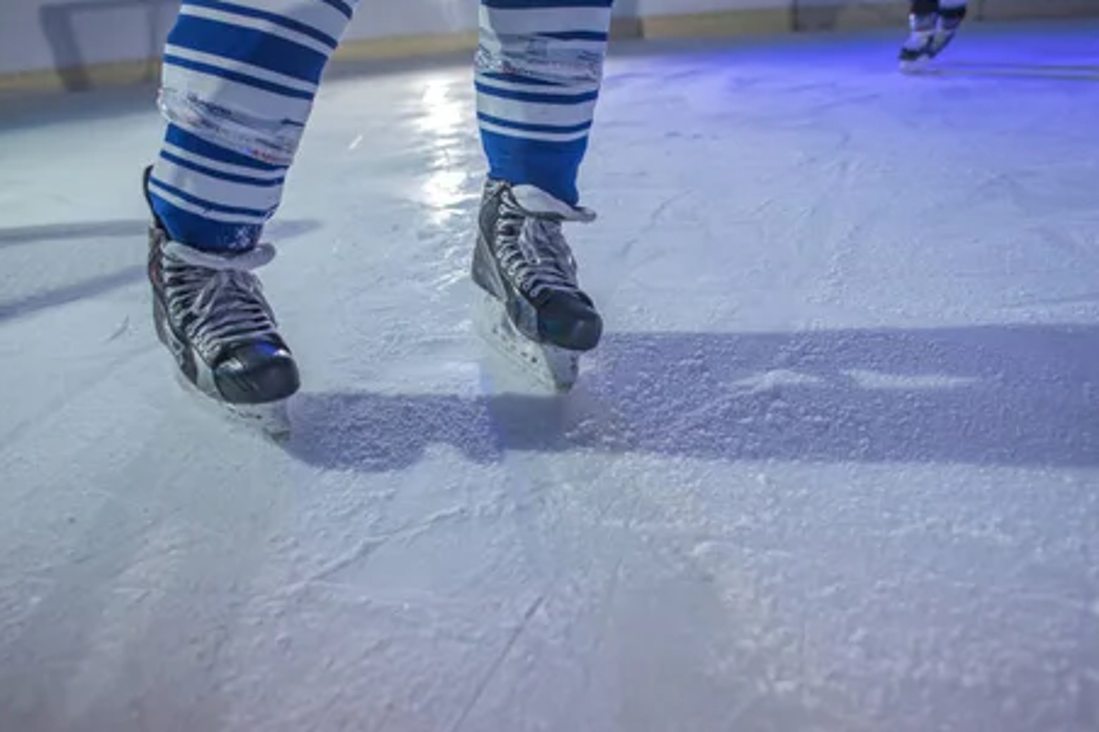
(1) Which of pixel (1041, 645) and the black skate boot near (222, 327) is the camera farther from?
Solution: the black skate boot near (222, 327)
(2) Need depth of the skate blade near (246, 414) from the camera. Round it.
Solution: 89 cm
(3) Say the depth of pixel (244, 366). Round it.
Solution: 85 cm
(4) Say the depth of pixel (711, 633). Round it.
Solution: 65 cm
(5) Give the depth of pixel (1088, 704) relative to the camera. Round it.
Solution: 58 cm
(6) Estimate how far pixel (1088, 704) lies from the black skate boot near (222, 327) in the physical scene. Round it.
Solution: 79 cm
